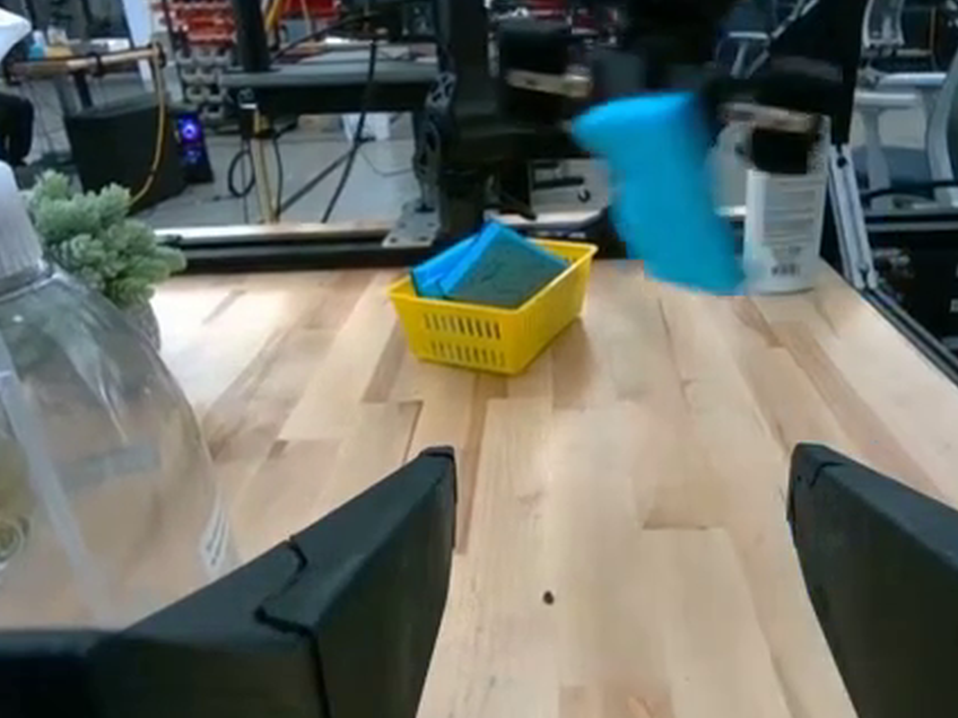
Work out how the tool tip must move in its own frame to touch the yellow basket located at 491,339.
left 61 mm; down 119 mm; forward 400 mm
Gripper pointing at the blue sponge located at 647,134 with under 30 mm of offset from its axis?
no
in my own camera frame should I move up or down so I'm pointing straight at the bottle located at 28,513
down
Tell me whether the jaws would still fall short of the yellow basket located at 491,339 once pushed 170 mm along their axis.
yes
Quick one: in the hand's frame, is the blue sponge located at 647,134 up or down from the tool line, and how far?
up 33 mm
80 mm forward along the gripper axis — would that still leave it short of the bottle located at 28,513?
no
